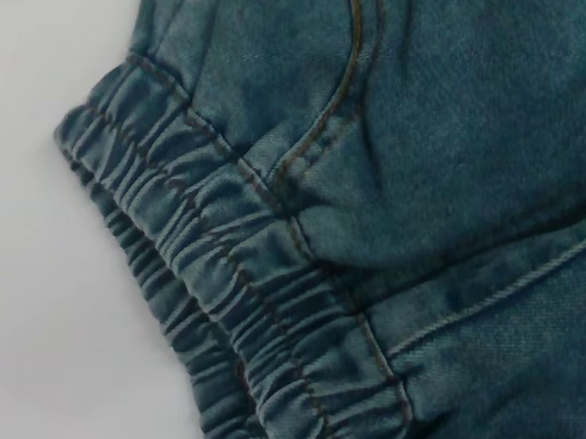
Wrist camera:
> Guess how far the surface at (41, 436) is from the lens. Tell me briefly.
Looks like 23.7 cm.
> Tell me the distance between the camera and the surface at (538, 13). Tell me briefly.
Roughly 22.7 cm from the viewpoint.
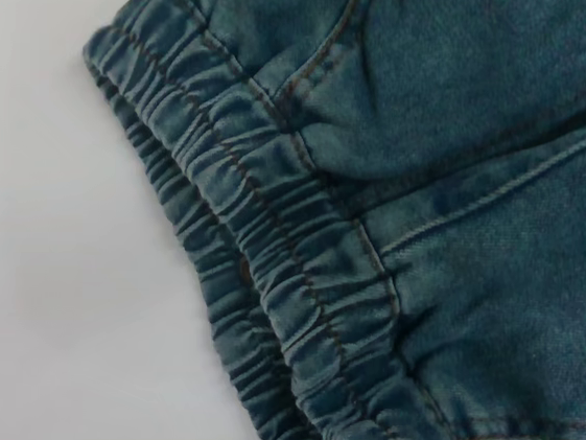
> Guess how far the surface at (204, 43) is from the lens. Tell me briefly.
Looks like 22.7 cm.
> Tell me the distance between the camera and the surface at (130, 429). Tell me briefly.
Roughly 22.6 cm from the viewpoint.
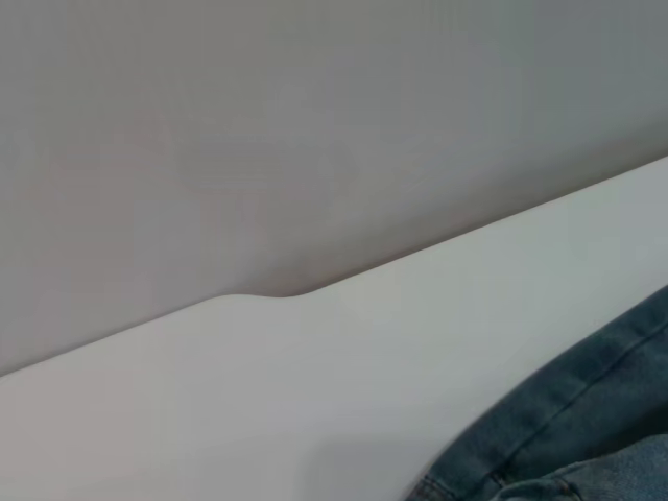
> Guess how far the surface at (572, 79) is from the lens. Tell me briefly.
Looks like 38.8 cm.
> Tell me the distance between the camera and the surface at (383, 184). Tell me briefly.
Roughly 39.2 cm from the viewpoint.
